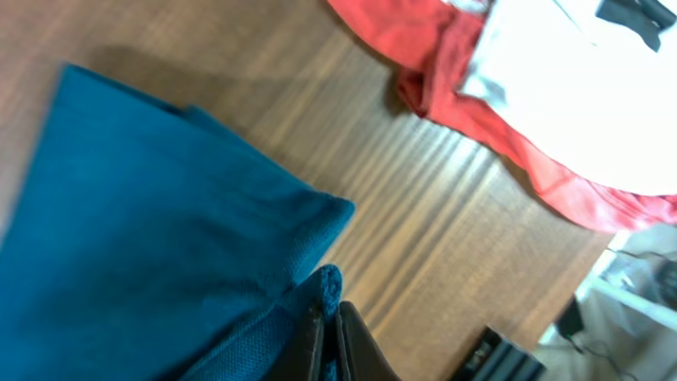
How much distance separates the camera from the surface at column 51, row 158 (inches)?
7.2 inches from the camera.
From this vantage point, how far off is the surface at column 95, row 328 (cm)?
19.9 centimetres.
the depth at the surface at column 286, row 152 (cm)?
The surface at column 286, row 152 sits about 21.6 centimetres away.
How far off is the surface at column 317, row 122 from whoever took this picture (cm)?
The depth is 21.7 centimetres.
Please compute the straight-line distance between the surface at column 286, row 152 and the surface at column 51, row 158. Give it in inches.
5.0 inches
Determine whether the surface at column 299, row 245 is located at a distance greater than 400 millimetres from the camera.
no
